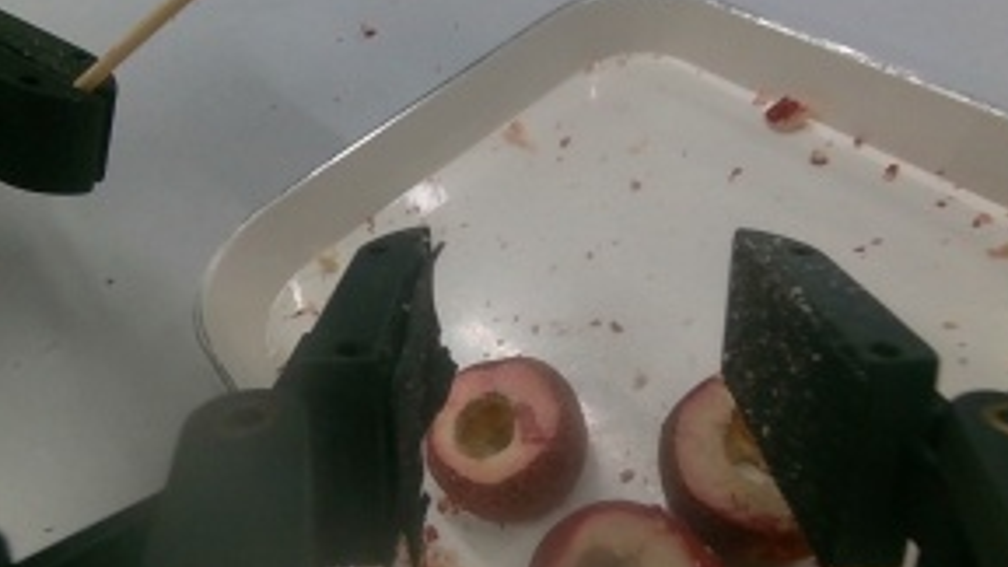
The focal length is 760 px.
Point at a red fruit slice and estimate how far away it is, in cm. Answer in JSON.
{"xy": [722, 495], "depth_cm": 11.3}
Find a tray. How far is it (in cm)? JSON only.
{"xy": [589, 159], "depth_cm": 19.1}
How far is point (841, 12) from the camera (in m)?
0.212
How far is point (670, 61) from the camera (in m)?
0.210
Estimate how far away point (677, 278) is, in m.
0.161
